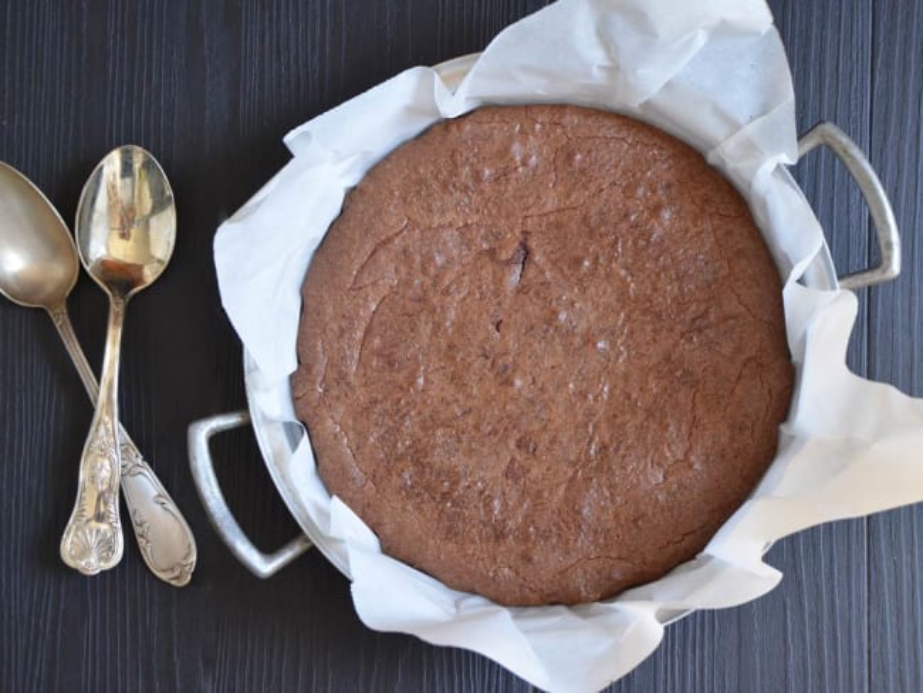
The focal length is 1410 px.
the spoon bowl at (127, 222) to the round cake pan at (286, 435) straight line (meters):
0.127
depth reading for point (837, 75) (meters):
0.643
the silver spoon at (121, 270) z distance from camera (meters):
0.656
